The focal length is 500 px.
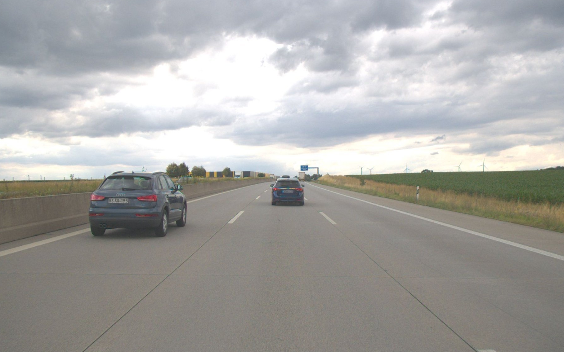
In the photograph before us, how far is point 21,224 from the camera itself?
11917 mm

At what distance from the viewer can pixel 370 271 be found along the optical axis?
8214mm

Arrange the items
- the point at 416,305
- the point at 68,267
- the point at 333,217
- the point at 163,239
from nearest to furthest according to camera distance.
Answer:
the point at 416,305 < the point at 68,267 < the point at 163,239 < the point at 333,217

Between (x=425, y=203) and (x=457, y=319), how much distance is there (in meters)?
25.0

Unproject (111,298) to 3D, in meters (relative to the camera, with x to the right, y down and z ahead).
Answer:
(-2.13, 1.46, 6.30)

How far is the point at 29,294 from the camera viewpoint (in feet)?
21.2

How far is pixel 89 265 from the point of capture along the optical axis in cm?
857

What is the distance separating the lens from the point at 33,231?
486 inches

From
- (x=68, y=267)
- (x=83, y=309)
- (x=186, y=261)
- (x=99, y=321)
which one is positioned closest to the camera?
(x=99, y=321)

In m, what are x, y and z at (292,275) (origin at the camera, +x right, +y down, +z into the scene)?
(0.16, 1.49, 7.88)

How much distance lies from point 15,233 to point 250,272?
6.55 meters

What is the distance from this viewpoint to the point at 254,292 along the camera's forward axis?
6.67 m

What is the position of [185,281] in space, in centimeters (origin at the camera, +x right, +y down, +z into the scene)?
(-140, 146, 731)

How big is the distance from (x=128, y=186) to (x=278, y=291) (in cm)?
472

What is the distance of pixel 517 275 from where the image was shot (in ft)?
26.3

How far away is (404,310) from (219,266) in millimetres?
3755

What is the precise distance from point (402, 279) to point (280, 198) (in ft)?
57.3

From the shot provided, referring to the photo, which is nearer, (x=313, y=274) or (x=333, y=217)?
(x=313, y=274)

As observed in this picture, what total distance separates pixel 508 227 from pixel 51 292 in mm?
14090

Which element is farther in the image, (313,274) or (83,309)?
(313,274)

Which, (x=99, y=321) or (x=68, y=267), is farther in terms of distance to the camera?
(x=68, y=267)

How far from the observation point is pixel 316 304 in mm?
6073

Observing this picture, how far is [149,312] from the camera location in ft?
18.5
